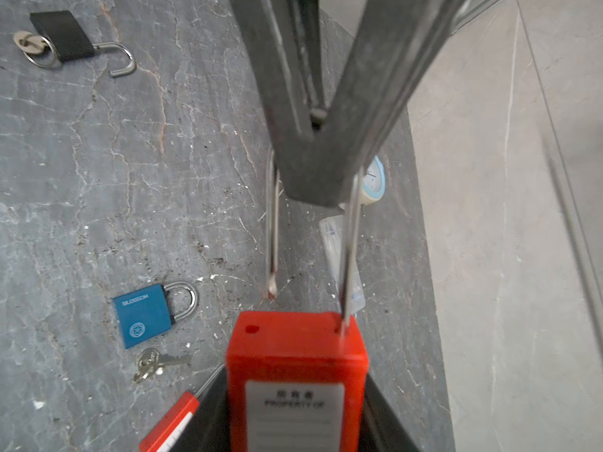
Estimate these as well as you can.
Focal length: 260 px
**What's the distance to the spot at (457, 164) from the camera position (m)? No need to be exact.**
0.56 m

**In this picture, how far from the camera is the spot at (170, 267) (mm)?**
236 mm

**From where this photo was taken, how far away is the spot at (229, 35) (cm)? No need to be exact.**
33 cm

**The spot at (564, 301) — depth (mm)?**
428 mm

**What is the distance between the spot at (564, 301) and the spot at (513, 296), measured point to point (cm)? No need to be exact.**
6 cm

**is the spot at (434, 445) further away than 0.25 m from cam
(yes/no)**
Yes

